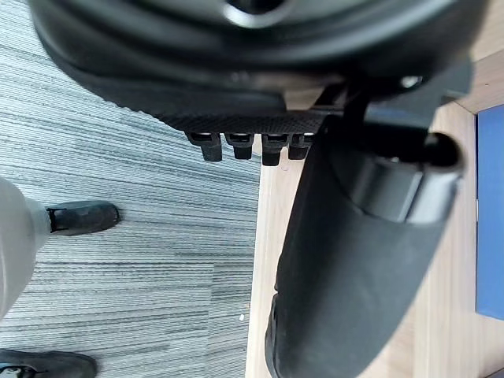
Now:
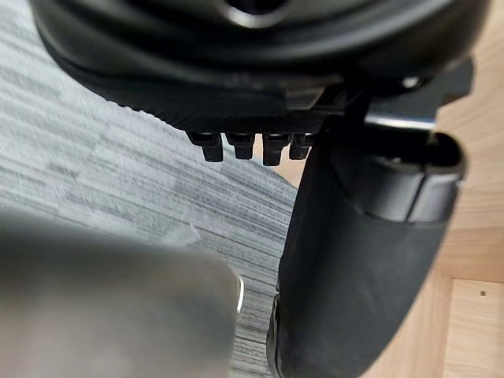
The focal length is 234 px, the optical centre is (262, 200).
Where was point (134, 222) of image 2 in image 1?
[43, 186]
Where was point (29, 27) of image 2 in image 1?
out of view
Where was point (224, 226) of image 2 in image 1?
[139, 173]
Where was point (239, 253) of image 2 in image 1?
[161, 195]
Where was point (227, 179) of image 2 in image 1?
[129, 128]
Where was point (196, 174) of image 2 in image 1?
[94, 128]
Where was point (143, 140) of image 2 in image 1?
[25, 104]
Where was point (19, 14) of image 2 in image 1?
out of view
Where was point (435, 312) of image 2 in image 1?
hidden
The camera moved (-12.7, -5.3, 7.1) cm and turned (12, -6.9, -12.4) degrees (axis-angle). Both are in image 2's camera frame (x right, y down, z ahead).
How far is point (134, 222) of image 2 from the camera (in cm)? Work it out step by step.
In image 1: (43, 186)
Lens distortion: small
With the camera's turn undone = (43, 186) rotated by (-12, 6.9, 12.4) degrees = (94, 195)
Shift in x = 94 − 134 = -40 px
Pixels from centre = 94 − 262 = -168 px
Depth = (focal length × move right − pixels from centre × move ahead) ÷ shift = (234 × (-12.7) − (-168) × 7.1) ÷ (-40) = (-2971.8 − (-1192.8)) ÷ (-40) = -1779 ÷ (-40) = 44.5 cm
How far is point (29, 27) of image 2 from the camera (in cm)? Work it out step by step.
In image 1: out of view, so can't triangulate
Depth by eye ≈ 41.7 cm
